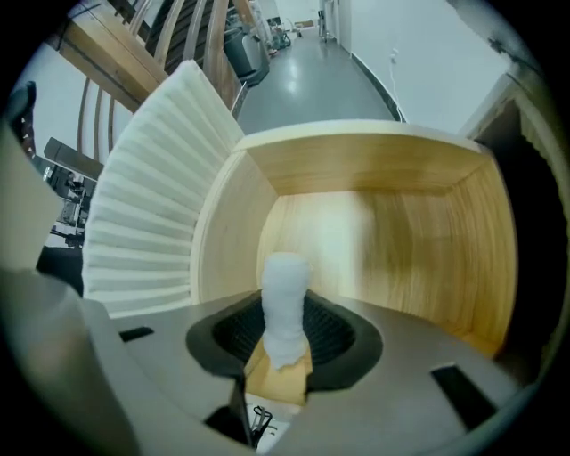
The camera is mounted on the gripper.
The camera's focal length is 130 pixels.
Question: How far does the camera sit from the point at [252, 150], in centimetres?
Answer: It's about 10.6 cm away.

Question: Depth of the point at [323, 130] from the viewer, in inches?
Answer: Close to 3.4 in.

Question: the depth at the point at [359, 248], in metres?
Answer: It's about 0.156 m away.

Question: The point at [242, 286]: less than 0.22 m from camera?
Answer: yes

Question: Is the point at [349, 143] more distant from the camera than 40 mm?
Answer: yes

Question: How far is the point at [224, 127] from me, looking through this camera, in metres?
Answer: Its depth is about 0.090 m.

